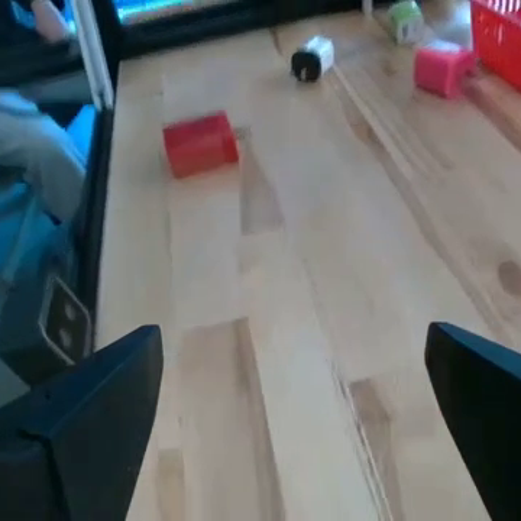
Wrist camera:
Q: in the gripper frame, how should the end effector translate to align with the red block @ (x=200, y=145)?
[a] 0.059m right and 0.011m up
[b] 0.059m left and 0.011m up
[b] 0.059m left and 0.011m up
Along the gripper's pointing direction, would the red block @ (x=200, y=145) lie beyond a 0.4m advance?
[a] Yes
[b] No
[b] No
